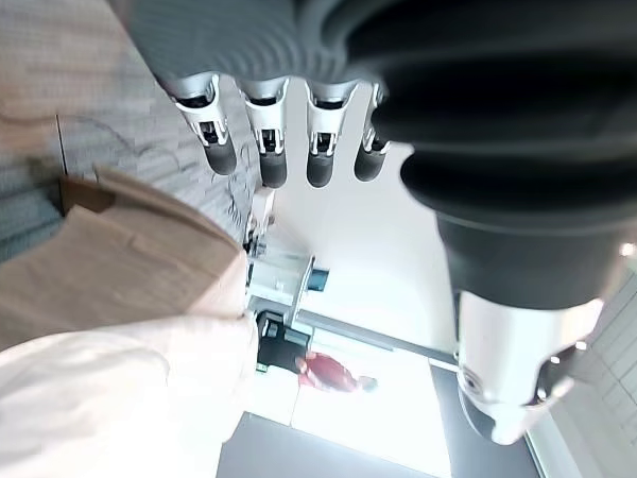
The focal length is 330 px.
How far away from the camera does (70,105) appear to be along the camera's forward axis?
2.934 feet

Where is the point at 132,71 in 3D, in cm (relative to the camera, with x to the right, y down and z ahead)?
(-58.7, -52.6, 107.9)

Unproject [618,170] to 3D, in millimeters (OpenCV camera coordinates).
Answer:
(59, -13, 66)

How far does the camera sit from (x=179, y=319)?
0.548m

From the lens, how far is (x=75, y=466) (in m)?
0.326

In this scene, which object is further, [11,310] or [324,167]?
[11,310]

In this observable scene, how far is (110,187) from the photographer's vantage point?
0.839m

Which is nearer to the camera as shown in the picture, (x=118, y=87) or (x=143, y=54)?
(x=143, y=54)

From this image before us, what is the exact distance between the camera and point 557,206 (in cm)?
7.0

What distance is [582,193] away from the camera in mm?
68

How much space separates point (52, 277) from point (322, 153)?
58.9 cm

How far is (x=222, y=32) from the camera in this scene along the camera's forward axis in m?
0.077

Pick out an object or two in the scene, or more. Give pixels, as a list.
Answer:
- duvet (101,404)

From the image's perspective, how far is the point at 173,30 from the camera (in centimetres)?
7.9

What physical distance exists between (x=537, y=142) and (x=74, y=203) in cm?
112.0

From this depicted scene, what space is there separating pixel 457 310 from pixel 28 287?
63.2 centimetres

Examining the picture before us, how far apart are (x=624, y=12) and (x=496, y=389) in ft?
0.412

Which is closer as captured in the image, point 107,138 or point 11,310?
point 11,310
